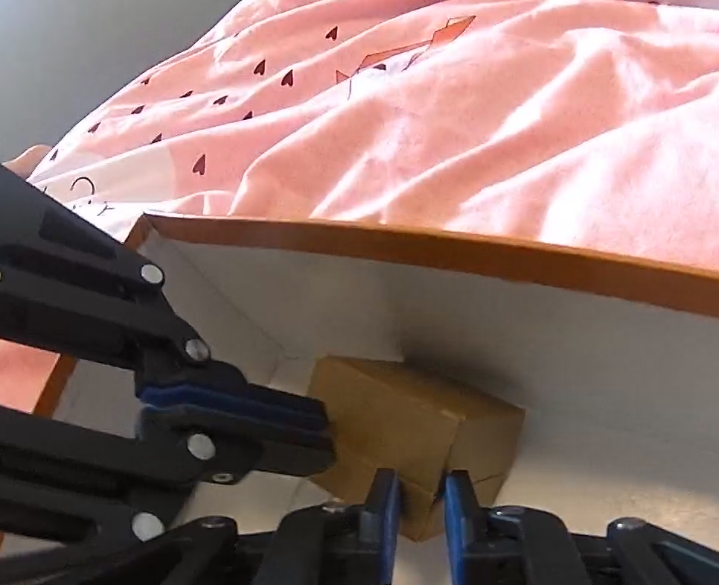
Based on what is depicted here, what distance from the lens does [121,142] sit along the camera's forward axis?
0.38 meters

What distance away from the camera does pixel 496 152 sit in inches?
9.07

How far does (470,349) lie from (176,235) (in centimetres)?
11.4

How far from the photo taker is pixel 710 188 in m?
0.16

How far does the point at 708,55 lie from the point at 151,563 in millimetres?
314

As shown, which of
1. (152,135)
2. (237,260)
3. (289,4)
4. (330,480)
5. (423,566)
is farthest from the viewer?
(289,4)

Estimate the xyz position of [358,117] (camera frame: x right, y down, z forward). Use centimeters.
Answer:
(-0.2, -8.9, 27.3)

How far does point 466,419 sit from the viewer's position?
0.12m

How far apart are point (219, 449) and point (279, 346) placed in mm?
108

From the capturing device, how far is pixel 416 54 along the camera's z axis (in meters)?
0.33

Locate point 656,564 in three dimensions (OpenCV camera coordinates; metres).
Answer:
(0.042, 0.039, 0.064)

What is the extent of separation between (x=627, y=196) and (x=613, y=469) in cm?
9.7

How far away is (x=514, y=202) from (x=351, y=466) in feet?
0.41

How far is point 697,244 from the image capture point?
6.22 inches

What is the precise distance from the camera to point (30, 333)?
11.9cm

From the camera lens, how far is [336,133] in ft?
0.90

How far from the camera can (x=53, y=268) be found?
127 mm

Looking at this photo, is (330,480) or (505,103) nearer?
(330,480)

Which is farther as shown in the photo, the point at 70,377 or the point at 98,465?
the point at 70,377

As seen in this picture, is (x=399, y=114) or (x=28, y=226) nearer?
(x=28, y=226)

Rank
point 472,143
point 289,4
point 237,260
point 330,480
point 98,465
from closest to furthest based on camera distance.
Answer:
point 98,465
point 330,480
point 237,260
point 472,143
point 289,4

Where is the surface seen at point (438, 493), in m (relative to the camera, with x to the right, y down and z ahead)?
(0.018, 0.047, 0.124)

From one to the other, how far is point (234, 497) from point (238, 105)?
10.67 inches
